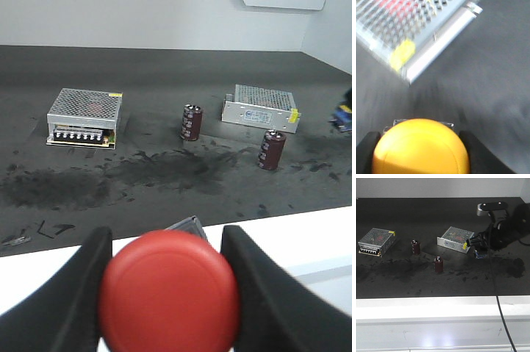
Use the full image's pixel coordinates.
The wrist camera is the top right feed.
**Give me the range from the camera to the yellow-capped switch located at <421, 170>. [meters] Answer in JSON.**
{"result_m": 0.10}

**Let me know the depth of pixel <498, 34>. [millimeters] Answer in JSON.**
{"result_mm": 262}

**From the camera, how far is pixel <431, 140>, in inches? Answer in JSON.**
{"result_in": 4}

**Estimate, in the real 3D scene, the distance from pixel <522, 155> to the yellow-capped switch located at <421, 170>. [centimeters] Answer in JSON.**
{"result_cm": 15}

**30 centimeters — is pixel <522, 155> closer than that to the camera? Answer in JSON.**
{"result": true}

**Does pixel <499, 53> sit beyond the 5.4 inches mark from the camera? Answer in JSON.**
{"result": true}

